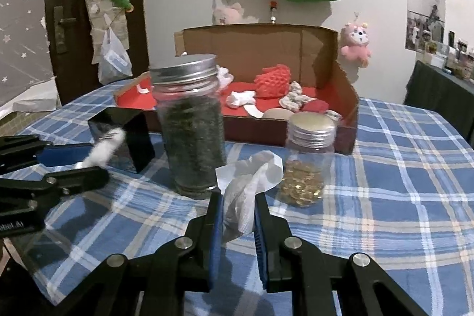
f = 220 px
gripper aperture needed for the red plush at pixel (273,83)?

7.0 centimeters

